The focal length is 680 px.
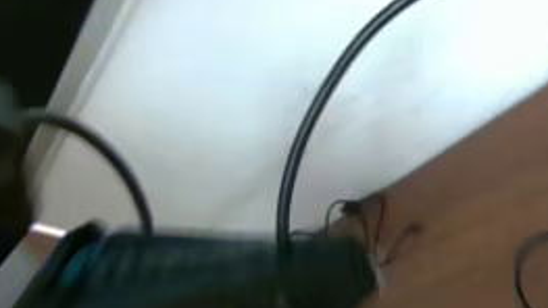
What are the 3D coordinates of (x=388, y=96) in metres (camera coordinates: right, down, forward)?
(0.118, -0.058, 0.687)

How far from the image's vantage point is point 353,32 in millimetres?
616

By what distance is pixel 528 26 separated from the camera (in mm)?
582

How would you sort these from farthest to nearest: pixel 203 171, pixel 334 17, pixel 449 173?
1. pixel 203 171
2. pixel 449 173
3. pixel 334 17

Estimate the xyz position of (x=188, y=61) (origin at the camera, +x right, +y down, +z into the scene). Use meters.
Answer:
(-0.081, -0.090, 0.678)

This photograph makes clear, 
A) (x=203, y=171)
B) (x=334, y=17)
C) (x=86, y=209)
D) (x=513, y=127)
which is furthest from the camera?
(x=86, y=209)

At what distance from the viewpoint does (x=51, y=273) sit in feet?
0.693

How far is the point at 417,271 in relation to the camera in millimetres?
717

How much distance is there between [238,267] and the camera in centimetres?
18.9

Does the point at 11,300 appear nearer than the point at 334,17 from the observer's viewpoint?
Yes

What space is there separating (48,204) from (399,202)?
49.3 centimetres

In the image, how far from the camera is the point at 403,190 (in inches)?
31.45

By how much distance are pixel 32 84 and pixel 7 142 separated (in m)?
0.973

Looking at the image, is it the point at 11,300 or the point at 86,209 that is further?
the point at 86,209

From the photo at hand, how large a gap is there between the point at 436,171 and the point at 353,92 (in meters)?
0.145

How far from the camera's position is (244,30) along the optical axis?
634 millimetres

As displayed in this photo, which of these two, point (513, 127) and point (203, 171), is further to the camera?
point (203, 171)

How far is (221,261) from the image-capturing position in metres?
0.194

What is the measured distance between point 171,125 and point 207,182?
0.121 meters

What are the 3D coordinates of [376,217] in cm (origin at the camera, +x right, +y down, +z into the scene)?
(12.8, 7.9, 83.1)

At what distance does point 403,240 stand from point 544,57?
0.263 m

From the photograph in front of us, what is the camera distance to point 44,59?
114.1 centimetres

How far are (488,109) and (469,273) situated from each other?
6.74 inches
